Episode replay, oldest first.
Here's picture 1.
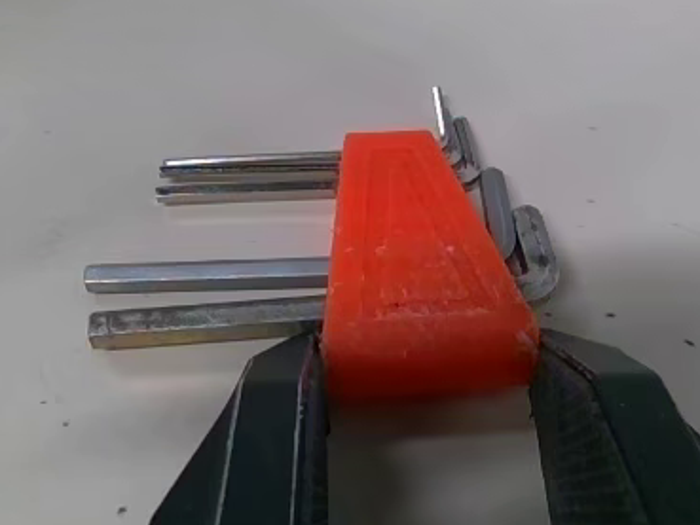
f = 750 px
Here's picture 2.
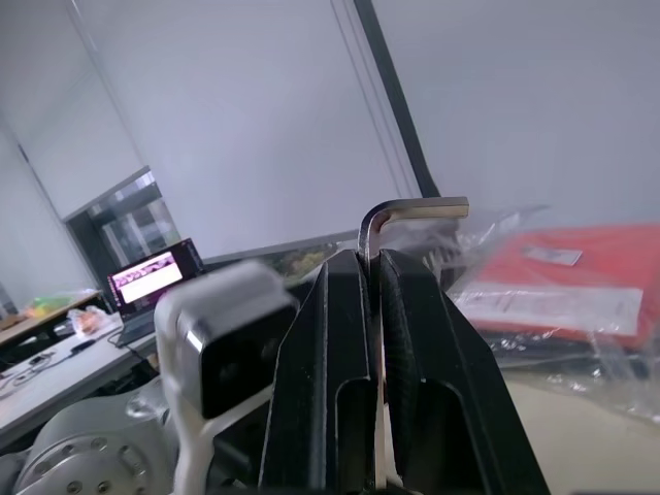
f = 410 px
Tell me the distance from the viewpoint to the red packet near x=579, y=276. Approx. 16 inches
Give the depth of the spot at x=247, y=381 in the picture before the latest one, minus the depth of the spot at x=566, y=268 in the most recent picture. -14 inches
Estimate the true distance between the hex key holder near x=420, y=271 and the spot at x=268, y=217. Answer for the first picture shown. Approx. 1 inch
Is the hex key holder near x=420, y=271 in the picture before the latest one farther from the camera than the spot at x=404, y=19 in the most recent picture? No
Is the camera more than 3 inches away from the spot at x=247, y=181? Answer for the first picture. Yes
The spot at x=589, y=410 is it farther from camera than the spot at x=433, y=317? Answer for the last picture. Yes
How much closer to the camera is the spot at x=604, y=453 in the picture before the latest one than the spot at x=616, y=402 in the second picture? 9 inches
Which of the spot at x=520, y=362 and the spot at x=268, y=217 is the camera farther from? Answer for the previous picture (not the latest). The spot at x=268, y=217
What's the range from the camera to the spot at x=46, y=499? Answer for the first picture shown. Approx. 3 inches
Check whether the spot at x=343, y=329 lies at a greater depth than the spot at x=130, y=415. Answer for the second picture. No
